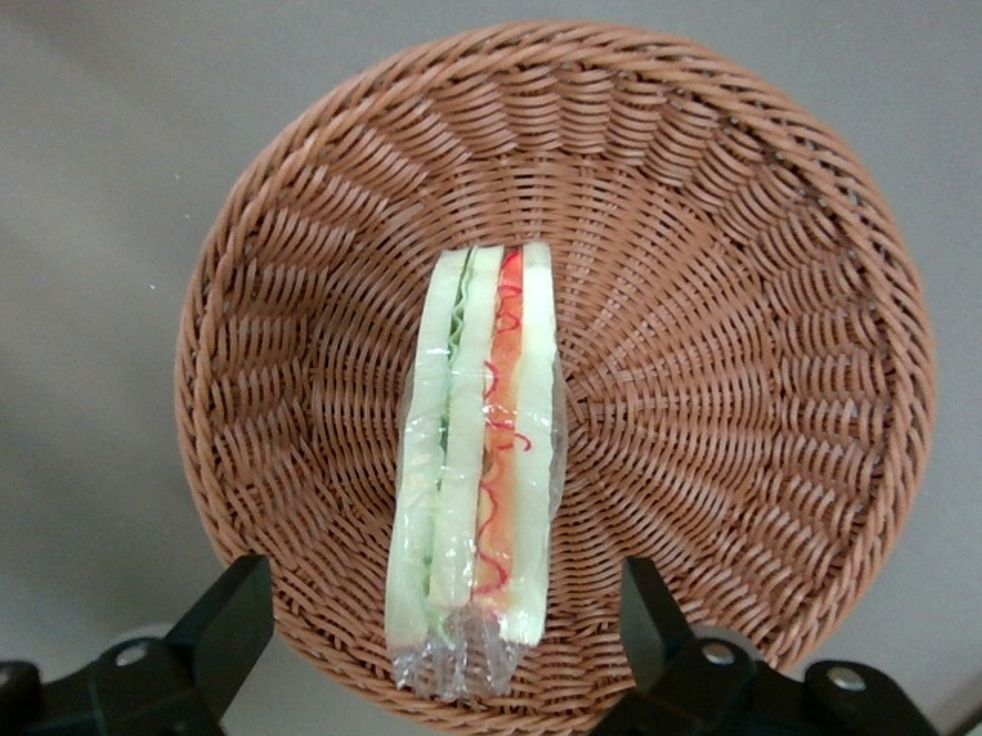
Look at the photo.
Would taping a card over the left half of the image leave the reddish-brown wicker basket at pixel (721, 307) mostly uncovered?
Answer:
Yes.
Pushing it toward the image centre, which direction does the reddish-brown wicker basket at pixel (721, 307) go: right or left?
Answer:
Left.
